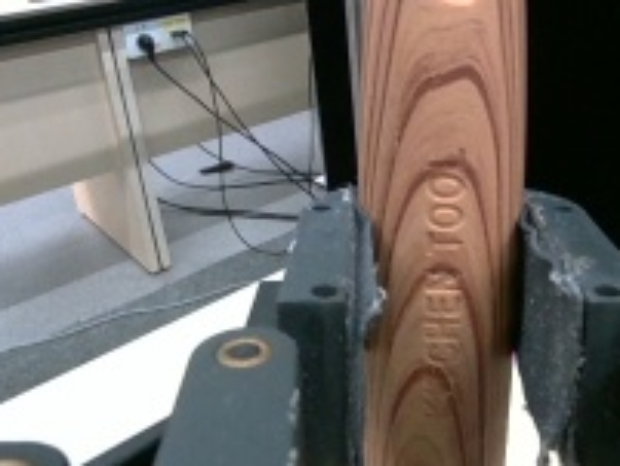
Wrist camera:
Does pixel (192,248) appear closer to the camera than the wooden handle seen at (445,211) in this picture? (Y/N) N
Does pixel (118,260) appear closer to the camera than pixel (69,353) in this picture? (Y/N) N
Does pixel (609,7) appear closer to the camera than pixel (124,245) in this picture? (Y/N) Y
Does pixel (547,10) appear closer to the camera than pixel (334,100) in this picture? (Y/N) Y
